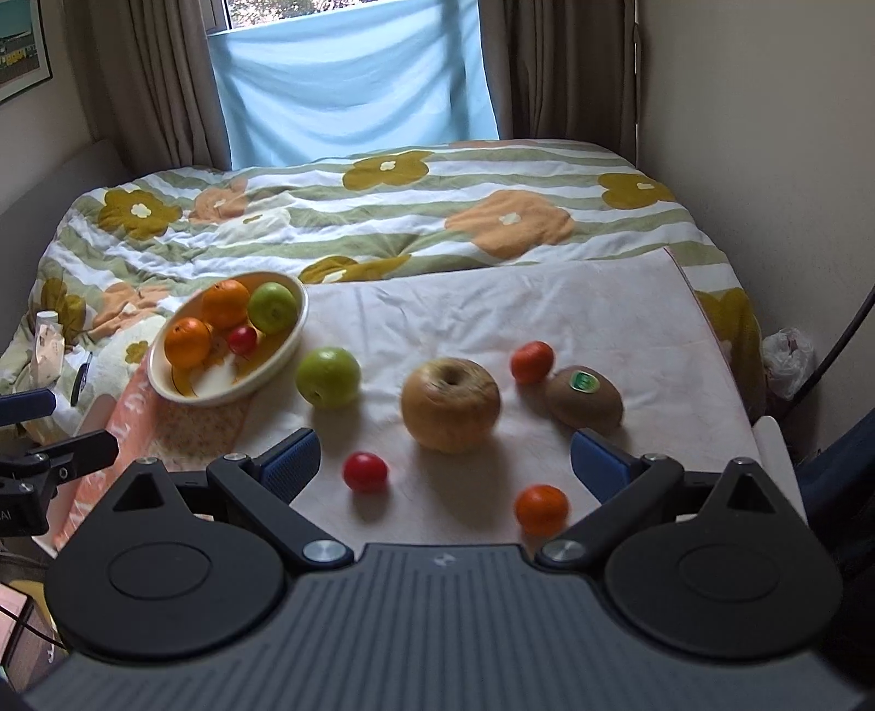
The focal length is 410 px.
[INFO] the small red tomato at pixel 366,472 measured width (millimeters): 33
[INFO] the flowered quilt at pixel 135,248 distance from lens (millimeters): 973
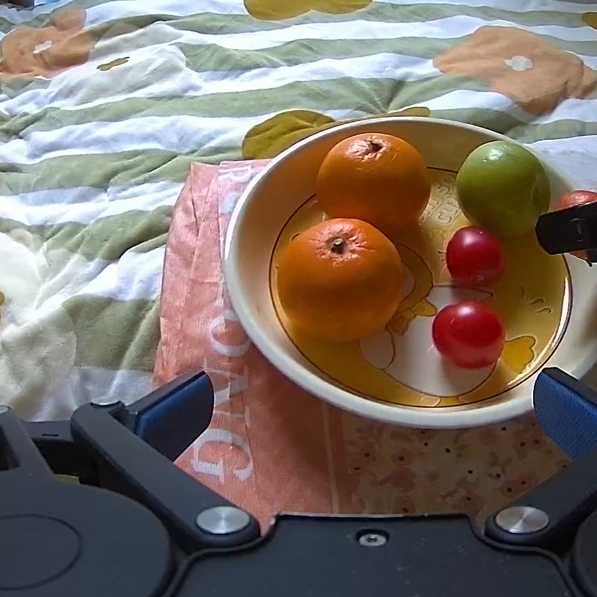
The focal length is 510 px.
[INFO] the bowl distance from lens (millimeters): 251
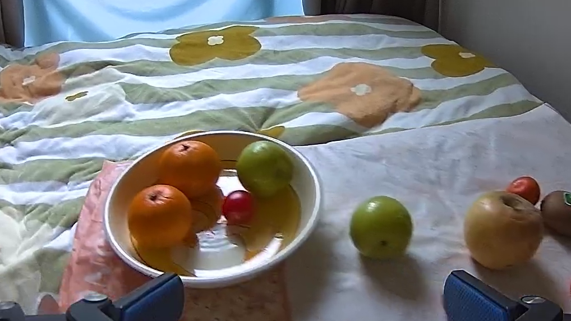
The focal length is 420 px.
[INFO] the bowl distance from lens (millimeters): 341
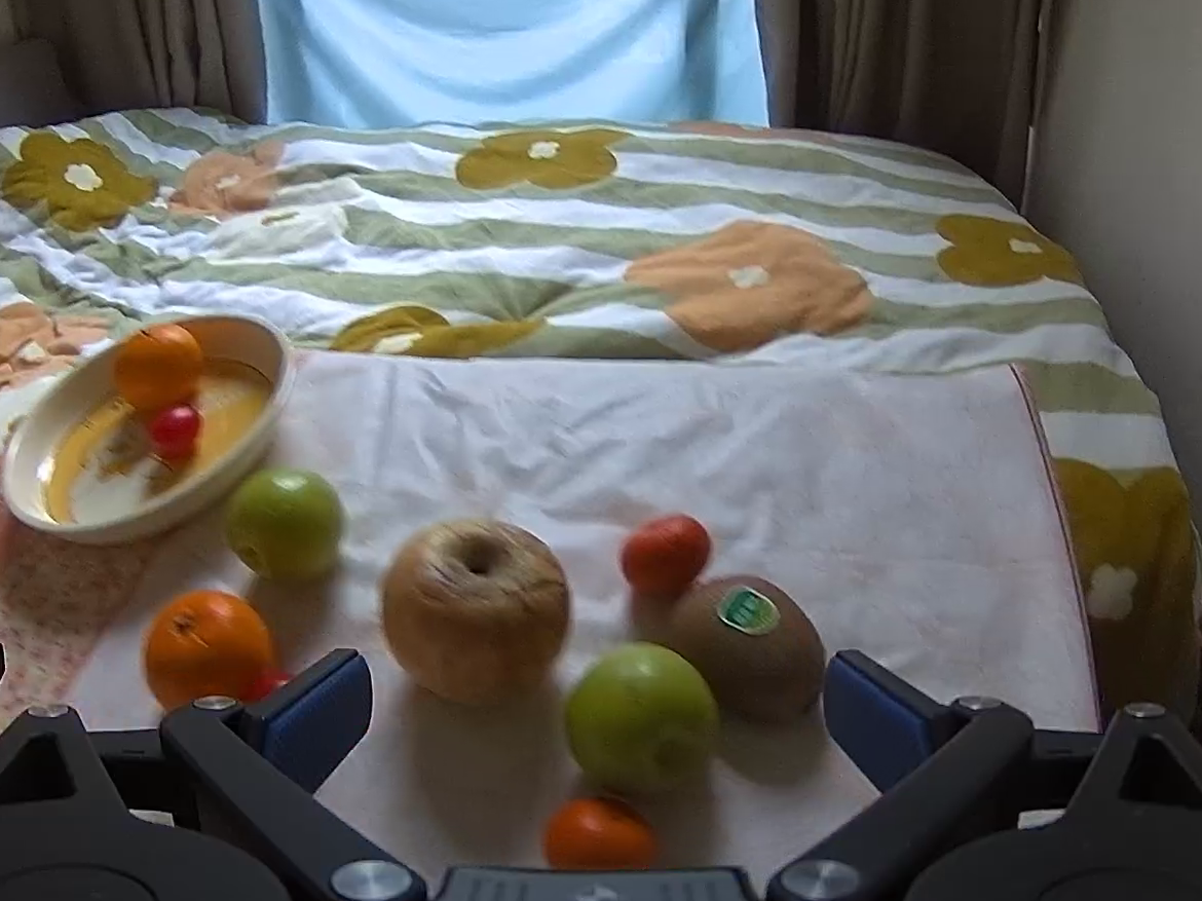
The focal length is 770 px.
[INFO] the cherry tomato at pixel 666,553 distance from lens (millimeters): 312
